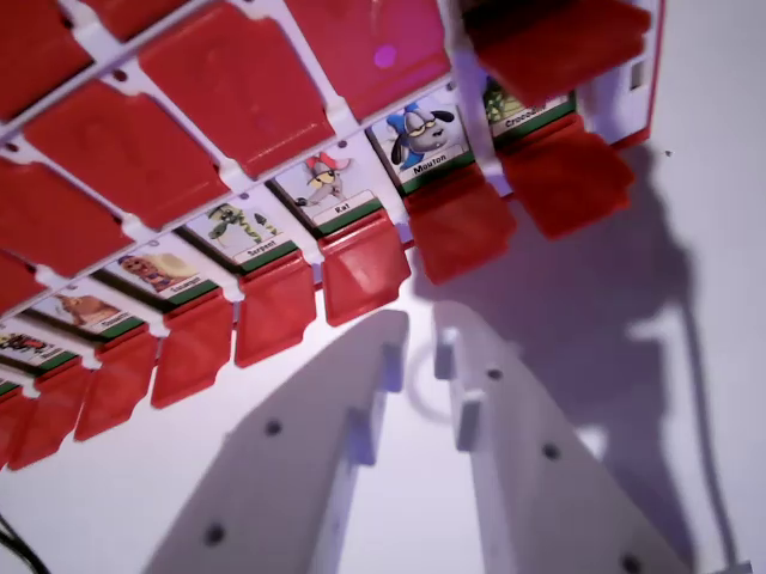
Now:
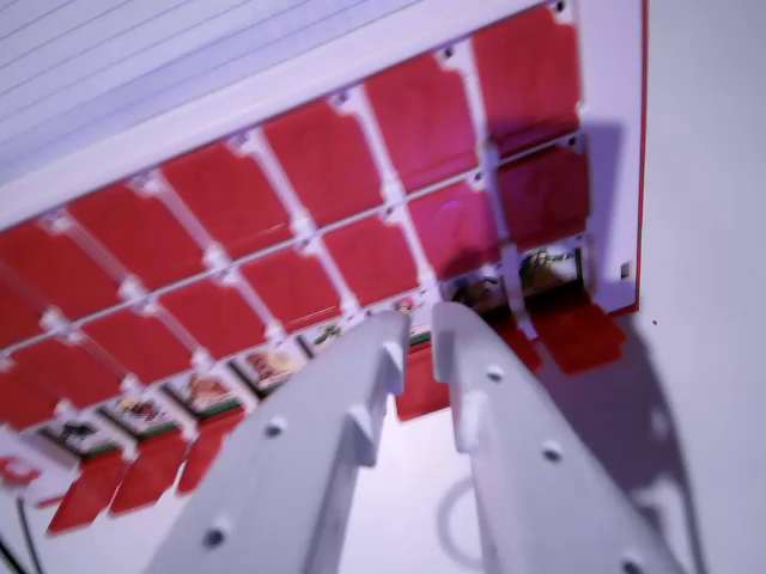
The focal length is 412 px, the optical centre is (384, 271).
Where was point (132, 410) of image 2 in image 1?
[10, 345]
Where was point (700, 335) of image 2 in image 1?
[724, 164]
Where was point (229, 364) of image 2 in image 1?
[97, 279]
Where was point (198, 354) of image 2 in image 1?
[41, 272]
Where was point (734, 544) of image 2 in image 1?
[744, 406]
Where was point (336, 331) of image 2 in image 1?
[237, 218]
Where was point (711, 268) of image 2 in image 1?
[745, 69]
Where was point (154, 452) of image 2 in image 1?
[55, 388]
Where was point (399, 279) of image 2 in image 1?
[298, 124]
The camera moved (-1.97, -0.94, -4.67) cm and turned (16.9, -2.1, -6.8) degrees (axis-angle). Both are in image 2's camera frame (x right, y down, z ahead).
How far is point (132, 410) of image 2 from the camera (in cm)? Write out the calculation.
Same point in image 1: (10, 345)
Lens distortion: small
With the camera's turn undone = (10, 345) rotated by (-16.9, 2.1, 6.8) degrees = (-7, 427)
Disparity in x = -7 - 132 = -139 px
Pixels from centre = -7 - 384 = -391 px
Depth = (focal length * move right - pixels from centre * move ahead) / disparity = (412 * (-1.97) - (-391) * (-4.67)) / (-139) = (-811.64 - 1825.97) / (-139) = -2637.61 / (-139) = 19.0 cm
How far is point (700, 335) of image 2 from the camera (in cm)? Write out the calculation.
Same point in image 1: (724, 164)
Lens distortion: small
With the camera's turn undone = (724, 164) rotated by (-16.9, 2.1, 6.8) degrees = (747, 328)
Disparity in x = 747 - 700 = 47 px
Pixels from centre = 747 - 384 = 363 px
Depth = (focal length * move right - pixels from centre * move ahead) / disparity = (412 * (-1.97) - 363 * (-4.67)) / 47 = (-811.64 - (-1695.21)) / 47 = 883.57 / 47 = 18.8 cm
